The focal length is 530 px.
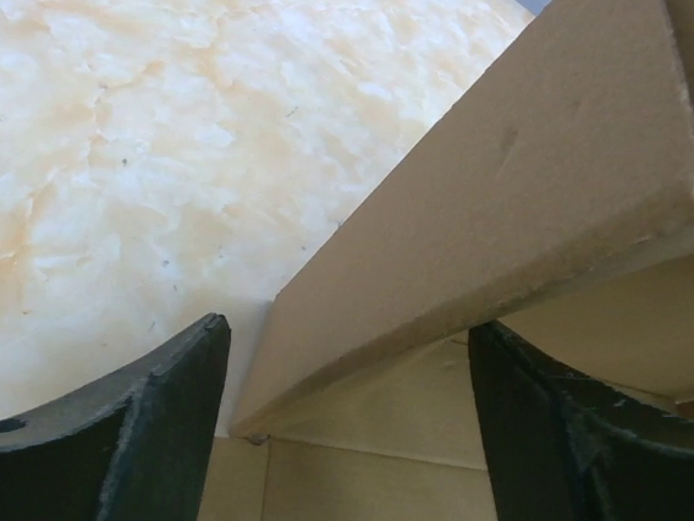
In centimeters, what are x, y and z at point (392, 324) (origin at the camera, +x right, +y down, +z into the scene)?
(1.0, 1.4, 11.6)

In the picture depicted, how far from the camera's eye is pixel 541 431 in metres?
0.09

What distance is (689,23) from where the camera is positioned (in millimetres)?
76

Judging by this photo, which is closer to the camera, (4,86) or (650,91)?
(650,91)

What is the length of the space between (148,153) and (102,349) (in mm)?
98

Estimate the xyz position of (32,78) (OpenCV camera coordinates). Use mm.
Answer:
(-145, -83, 239)

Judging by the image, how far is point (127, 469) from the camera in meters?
0.08

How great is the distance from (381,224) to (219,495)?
4.43 inches

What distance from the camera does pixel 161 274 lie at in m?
0.22

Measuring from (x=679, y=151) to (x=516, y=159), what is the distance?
0.03 m

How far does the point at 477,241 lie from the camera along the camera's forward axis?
0.10 metres

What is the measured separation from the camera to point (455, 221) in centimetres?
11.2

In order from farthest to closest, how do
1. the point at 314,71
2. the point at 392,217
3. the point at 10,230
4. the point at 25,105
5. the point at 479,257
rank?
the point at 314,71 → the point at 25,105 → the point at 10,230 → the point at 392,217 → the point at 479,257

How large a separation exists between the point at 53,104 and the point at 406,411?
21.1 centimetres

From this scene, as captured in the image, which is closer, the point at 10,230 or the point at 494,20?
the point at 10,230

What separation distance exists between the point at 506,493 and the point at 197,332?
79mm

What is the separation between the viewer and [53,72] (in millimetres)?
247

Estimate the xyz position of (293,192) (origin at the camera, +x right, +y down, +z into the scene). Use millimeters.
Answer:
(-28, -35, 273)

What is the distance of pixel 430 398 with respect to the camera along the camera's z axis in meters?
0.24

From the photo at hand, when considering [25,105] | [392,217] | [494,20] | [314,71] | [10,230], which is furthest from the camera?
[494,20]

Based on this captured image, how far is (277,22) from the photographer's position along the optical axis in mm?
345

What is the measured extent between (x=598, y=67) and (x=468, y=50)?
383mm

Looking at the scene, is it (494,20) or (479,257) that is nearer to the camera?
(479,257)
